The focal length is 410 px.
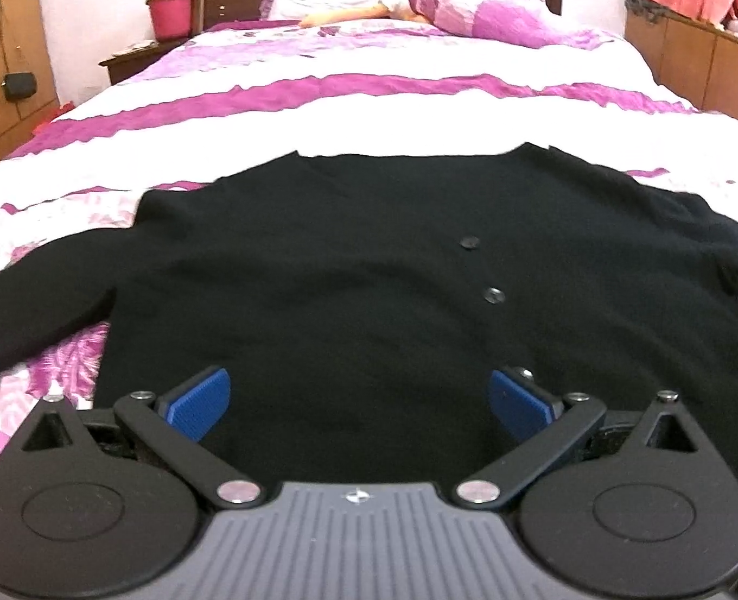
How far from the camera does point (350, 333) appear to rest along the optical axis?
207 mm

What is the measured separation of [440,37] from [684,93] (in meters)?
1.497

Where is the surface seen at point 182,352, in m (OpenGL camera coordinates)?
(-0.097, -0.028, -0.196)

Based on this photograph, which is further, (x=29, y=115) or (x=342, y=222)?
(x=29, y=115)

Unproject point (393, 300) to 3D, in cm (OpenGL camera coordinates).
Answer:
(1.3, 0.0, -22.3)

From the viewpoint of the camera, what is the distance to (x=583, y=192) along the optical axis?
31.3 cm

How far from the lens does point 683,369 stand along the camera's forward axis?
17.5 centimetres

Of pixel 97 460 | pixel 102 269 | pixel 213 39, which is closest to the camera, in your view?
pixel 97 460

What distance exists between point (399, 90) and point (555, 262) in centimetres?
39.0

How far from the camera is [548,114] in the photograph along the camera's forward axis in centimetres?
43.4

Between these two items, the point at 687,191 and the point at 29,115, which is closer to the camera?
the point at 687,191

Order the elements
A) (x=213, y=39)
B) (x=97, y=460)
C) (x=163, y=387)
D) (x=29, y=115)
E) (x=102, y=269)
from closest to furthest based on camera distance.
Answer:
(x=97, y=460) → (x=163, y=387) → (x=102, y=269) → (x=213, y=39) → (x=29, y=115)

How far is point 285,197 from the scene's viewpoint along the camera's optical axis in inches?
12.21

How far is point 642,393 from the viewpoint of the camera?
0.169 meters

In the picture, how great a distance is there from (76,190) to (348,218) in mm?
318

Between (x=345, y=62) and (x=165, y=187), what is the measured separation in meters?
0.489

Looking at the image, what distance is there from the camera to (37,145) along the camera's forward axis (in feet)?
1.779

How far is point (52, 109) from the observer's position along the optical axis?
5.565 ft

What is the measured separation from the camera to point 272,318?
21.4cm

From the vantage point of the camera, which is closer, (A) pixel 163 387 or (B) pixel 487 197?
(A) pixel 163 387

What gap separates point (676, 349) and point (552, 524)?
8.03 inches

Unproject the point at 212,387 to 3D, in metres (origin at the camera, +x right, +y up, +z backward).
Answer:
(-0.049, -0.028, -0.119)

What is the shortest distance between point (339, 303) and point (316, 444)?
8.3 cm
